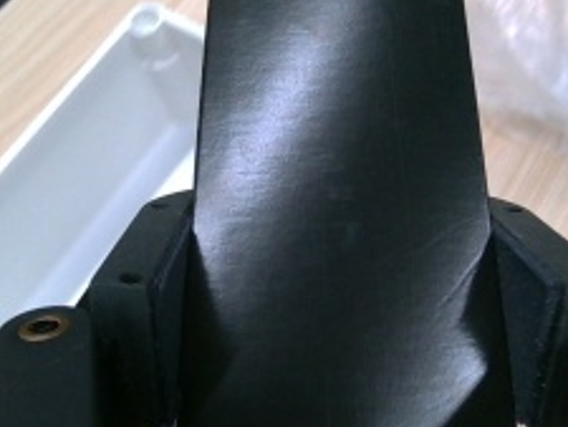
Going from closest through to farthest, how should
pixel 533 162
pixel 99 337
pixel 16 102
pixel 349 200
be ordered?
pixel 99 337
pixel 349 200
pixel 533 162
pixel 16 102

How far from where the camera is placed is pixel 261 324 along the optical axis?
0.090 m

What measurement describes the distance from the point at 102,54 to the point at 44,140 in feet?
0.170

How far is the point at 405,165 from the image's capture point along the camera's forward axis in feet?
0.327

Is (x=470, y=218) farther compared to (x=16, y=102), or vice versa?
(x=16, y=102)

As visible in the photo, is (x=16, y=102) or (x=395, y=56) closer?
(x=395, y=56)

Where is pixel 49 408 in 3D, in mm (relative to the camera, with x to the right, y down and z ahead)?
(-26, 21, 59)

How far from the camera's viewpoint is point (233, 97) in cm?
10.8

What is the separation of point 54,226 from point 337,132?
248 millimetres

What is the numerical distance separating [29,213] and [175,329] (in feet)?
0.760

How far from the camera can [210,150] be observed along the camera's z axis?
4.01 inches

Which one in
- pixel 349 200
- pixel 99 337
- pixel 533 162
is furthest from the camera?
pixel 533 162

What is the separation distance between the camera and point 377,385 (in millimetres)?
86

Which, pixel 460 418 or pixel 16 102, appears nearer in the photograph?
pixel 460 418

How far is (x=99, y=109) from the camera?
0.968ft

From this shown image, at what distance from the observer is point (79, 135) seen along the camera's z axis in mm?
292

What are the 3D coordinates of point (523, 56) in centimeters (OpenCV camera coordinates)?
(14.1, -9.2, 32.2)

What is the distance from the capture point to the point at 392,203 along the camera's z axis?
9.7 cm

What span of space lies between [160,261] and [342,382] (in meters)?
0.034

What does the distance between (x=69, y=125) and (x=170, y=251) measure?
223 millimetres

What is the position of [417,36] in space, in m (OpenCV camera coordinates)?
(0.028, -0.036, 0.114)

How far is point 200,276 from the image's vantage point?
93 mm
